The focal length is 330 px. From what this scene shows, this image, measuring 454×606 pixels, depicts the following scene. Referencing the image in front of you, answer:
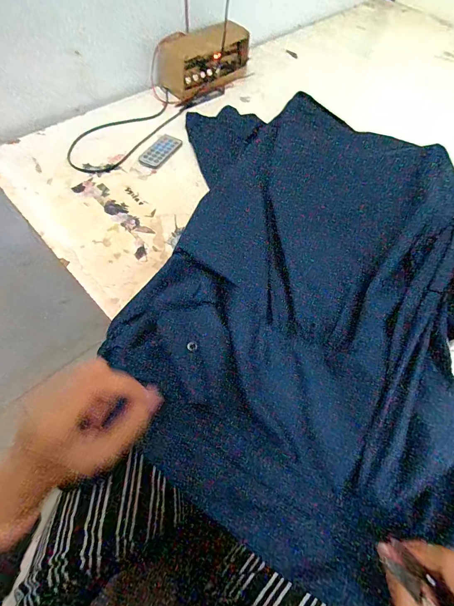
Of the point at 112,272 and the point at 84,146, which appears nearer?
the point at 112,272

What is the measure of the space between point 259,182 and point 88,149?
0.306 metres

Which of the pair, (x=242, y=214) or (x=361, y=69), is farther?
(x=361, y=69)

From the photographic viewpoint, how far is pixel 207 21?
67.6cm

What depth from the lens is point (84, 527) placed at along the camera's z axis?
0.430m

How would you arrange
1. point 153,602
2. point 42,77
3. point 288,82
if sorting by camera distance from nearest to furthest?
point 153,602 < point 42,77 < point 288,82

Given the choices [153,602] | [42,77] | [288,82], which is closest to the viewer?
[153,602]

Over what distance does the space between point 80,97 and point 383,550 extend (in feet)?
2.570

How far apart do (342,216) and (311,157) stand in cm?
13.8

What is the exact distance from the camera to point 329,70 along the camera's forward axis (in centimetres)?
75.9

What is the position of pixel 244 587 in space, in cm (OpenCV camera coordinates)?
(2.2, 36.2, 41.6)

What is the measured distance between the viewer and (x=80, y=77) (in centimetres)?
58.7

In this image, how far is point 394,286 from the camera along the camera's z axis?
1.300 ft

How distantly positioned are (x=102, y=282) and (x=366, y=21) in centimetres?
102.2

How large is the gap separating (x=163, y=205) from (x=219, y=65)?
360 millimetres

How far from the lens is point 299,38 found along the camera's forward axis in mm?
809

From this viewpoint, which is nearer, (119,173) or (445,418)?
(445,418)

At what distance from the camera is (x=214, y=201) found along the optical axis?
17.58 inches

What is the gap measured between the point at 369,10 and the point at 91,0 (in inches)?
31.74

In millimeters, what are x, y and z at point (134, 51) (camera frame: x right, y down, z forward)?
(-177, -478, 624)

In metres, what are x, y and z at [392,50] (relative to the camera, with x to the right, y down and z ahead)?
(0.418, -0.638, 0.827)

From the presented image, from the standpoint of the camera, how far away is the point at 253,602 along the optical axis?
16.00 inches

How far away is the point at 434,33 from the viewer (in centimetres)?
86.0
